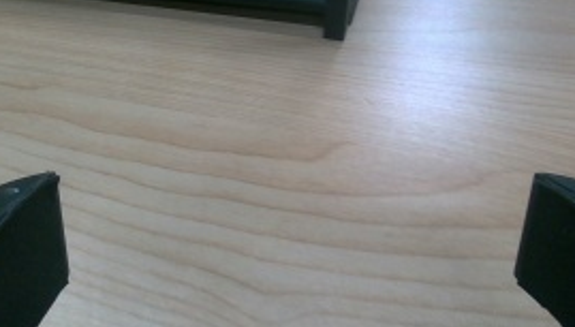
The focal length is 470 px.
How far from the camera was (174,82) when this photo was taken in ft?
0.650

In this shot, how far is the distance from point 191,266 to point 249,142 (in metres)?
0.055

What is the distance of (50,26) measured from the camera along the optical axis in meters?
0.230

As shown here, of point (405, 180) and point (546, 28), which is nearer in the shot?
point (405, 180)

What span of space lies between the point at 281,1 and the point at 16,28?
138 mm

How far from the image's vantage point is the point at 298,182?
0.160 m

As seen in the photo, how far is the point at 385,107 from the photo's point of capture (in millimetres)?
188

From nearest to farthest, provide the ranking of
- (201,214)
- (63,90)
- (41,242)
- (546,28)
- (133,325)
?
(41,242) → (133,325) → (201,214) → (63,90) → (546,28)

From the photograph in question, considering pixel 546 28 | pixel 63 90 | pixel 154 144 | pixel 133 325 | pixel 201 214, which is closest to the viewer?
pixel 133 325

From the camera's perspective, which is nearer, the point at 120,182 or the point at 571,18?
the point at 120,182

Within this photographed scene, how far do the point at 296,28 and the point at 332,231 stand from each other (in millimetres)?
120

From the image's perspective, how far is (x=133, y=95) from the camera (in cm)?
19.2

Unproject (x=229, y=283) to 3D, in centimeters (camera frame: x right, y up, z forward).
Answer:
(-1.7, -3.4, 13.3)

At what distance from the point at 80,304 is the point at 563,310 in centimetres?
11.5

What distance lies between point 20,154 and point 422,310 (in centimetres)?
14.8

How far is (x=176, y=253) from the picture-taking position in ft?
0.458

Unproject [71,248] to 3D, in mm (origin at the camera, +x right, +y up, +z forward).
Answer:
(-67, -27, 139)

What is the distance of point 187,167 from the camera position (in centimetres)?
16.4

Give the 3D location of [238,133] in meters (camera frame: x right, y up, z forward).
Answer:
(-0.019, 0.011, 0.177)

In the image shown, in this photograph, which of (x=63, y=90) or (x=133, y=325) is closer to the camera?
(x=133, y=325)

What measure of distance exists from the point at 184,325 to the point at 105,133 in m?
0.087

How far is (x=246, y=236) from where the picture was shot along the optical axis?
14.5 cm

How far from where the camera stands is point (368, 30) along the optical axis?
228 mm
